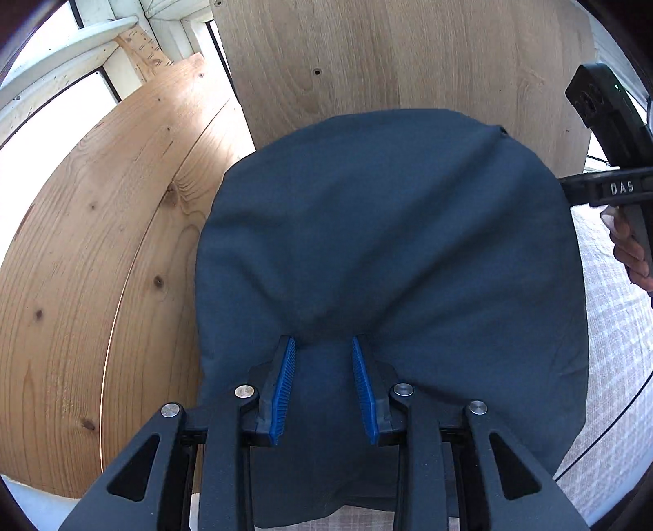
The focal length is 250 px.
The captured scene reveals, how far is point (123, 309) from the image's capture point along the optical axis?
0.419 ft

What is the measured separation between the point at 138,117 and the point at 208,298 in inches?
6.90

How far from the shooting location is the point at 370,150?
12.9 cm

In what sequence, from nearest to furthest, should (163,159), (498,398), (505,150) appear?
(498,398) < (505,150) < (163,159)

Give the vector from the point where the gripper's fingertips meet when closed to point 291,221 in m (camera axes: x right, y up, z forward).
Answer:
(-0.016, 0.064, 0.000)

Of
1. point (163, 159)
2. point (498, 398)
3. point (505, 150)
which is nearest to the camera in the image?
point (498, 398)

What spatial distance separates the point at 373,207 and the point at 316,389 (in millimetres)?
93

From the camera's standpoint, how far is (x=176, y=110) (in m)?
0.18

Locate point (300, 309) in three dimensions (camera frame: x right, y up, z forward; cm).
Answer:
(-1.1, -1.6, 12.4)

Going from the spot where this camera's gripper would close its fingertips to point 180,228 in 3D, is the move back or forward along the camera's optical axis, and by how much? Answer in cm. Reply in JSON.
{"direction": "forward", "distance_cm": 5.8}

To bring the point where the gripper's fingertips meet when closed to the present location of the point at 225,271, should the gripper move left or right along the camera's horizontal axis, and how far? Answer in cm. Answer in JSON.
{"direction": "left", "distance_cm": 5.3}

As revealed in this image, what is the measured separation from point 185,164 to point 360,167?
17.3 cm

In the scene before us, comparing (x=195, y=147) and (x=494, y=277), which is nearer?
(x=494, y=277)

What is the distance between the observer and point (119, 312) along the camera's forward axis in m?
0.12

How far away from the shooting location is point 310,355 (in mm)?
118

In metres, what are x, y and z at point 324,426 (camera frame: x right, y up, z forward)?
(0.001, -0.068, 0.101)

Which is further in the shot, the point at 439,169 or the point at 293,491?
the point at 439,169

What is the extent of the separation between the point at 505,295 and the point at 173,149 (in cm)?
27.6

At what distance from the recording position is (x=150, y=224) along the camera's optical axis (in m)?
0.16

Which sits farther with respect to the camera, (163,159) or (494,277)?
(163,159)

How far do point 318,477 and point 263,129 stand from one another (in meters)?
0.32

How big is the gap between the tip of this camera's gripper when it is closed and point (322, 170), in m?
0.10

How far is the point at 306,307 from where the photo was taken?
0.12 meters

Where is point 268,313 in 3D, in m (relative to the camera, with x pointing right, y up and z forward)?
(-0.027, -0.018, 0.126)

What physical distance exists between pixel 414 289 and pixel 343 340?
42 millimetres

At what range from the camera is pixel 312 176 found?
13.4cm

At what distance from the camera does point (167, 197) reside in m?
0.18
